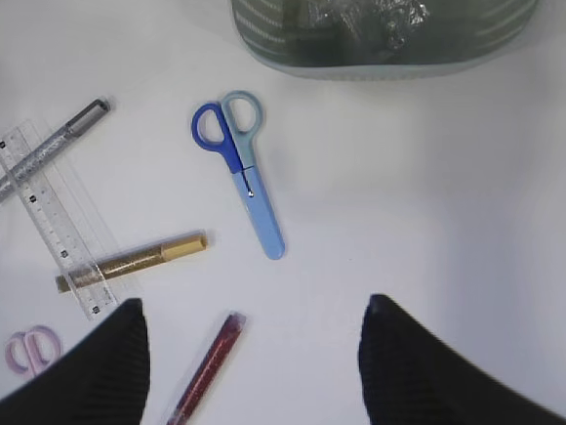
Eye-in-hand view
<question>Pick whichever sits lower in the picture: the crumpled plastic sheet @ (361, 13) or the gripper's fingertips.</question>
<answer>the gripper's fingertips</answer>
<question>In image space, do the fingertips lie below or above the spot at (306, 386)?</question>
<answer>above</answer>
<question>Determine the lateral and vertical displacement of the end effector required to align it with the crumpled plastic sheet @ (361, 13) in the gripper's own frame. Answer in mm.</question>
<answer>75 mm to the right and 60 mm up</answer>
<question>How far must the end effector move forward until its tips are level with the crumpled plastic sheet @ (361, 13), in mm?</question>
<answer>approx. 228 mm</answer>
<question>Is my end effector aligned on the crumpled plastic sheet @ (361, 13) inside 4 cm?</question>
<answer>no</answer>
